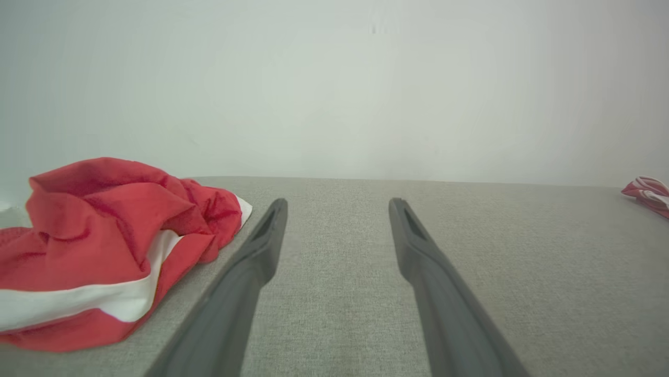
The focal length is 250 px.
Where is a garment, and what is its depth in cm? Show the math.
Position in the image: (131, 223)
Opposite edges: (125, 161), (125, 337)
Size in pixels = 337 − 161 = 176 px
Real size ≈ 14.7 cm
Depth = focal length × real size / size in pixels = 250 × 14.7 / 176 = 20.9 cm
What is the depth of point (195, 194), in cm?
26.6
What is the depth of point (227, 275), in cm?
7.2
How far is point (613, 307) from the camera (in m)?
0.215
